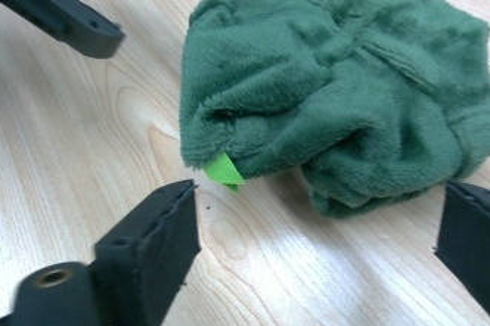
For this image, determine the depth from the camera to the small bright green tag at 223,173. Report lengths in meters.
0.126

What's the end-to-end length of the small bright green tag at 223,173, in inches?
0.6

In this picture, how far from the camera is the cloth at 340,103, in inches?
5.0

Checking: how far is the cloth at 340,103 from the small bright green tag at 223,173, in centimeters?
5.4

